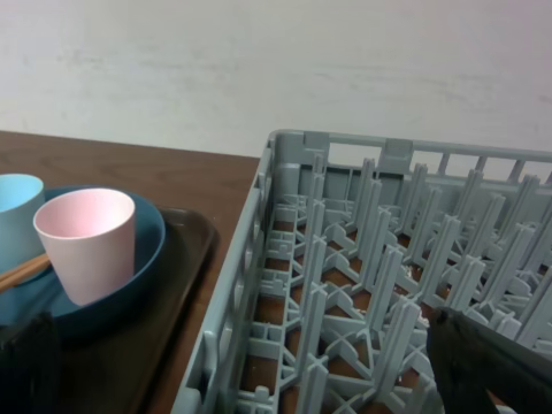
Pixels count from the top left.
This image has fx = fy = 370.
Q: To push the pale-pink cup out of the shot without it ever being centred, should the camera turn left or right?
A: Right
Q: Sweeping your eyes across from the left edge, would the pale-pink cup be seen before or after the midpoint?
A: Before
